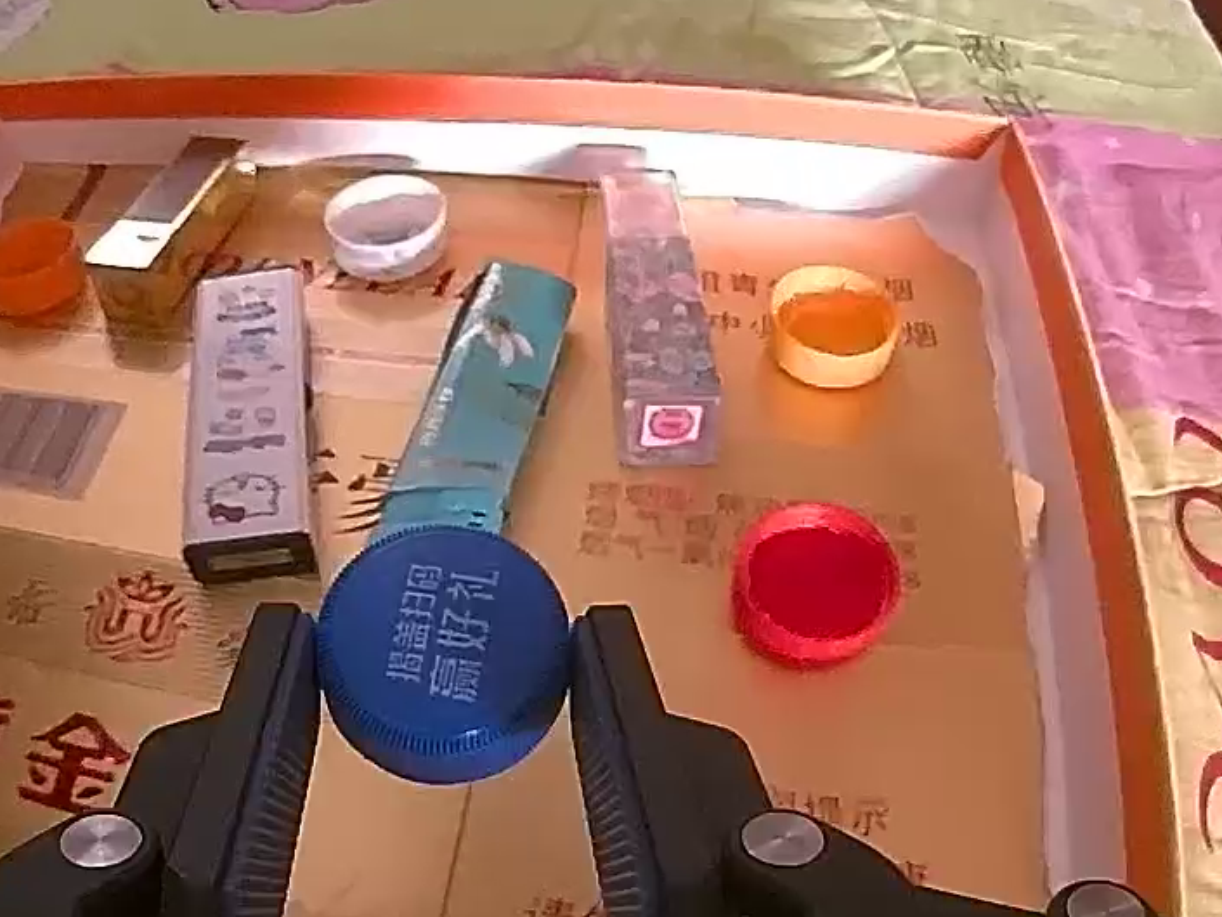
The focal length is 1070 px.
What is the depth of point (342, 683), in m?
0.115
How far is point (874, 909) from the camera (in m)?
0.068
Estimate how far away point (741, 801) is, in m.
0.085
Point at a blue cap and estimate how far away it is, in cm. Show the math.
Position in the image: (448, 630)
Edges: (442, 526), (442, 782)
Apparent size = 782 - 526 = 256 px
Actual size ≈ 3.0 cm
Distance = focal length * actual size / apparent size = 1070 * 3.0 / 256 = 12.5 cm
